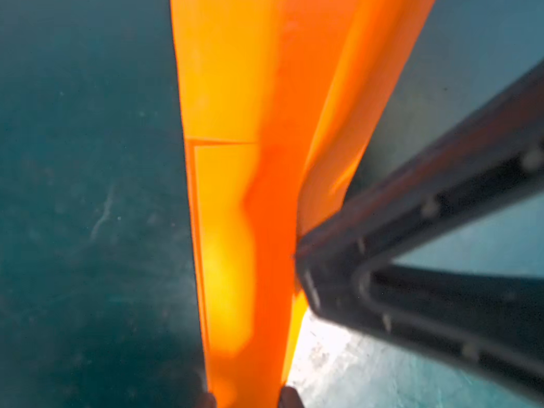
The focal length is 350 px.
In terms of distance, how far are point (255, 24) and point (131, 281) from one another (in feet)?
0.243

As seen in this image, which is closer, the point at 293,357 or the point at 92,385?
the point at 92,385

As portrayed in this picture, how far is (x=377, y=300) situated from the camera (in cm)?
7.2

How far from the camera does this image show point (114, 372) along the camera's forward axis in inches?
3.49

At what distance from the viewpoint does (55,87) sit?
0.082 metres

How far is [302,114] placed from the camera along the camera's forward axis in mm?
103

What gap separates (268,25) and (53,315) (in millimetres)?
91

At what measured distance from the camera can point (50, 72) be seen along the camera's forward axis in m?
0.081

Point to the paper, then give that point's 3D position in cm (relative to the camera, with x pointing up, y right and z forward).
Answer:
(267, 49), at (4.1, -0.1, 9.9)

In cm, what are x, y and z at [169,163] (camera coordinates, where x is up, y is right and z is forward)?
(1.0, -2.8, 9.2)

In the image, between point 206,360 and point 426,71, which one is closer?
point 206,360

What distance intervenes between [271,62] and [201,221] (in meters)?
0.047

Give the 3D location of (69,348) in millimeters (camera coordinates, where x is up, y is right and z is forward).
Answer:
(-33, -50, 85)

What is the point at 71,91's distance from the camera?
8.3 cm

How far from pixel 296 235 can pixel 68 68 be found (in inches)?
2.86

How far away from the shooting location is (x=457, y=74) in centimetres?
12.8

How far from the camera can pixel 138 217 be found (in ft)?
0.294
